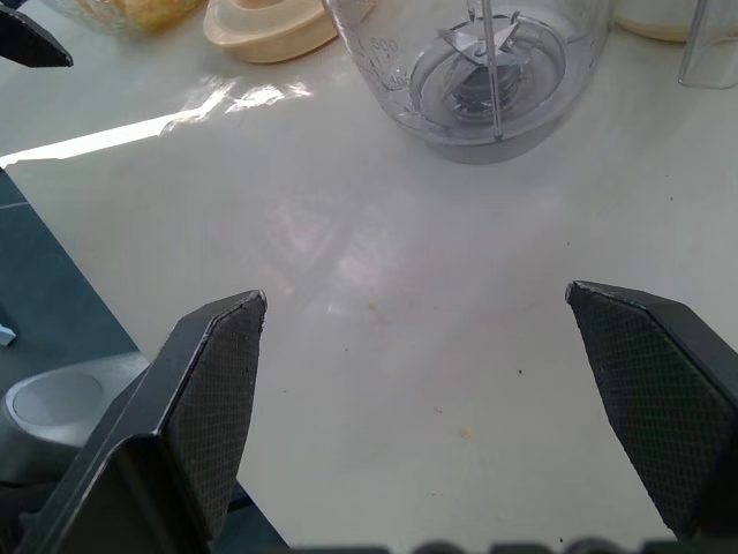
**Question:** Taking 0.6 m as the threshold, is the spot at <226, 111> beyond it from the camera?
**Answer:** Nope.

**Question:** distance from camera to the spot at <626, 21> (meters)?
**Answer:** 0.217 m, roughly.

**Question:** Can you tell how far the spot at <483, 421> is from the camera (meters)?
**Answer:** I'd estimate 0.168 m.

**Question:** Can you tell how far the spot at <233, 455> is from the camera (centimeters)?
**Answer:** Maybe 7.5 cm.

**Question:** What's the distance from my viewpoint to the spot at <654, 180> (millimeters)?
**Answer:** Depth: 191 mm.

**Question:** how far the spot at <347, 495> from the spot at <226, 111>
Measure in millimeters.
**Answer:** approx 259 mm

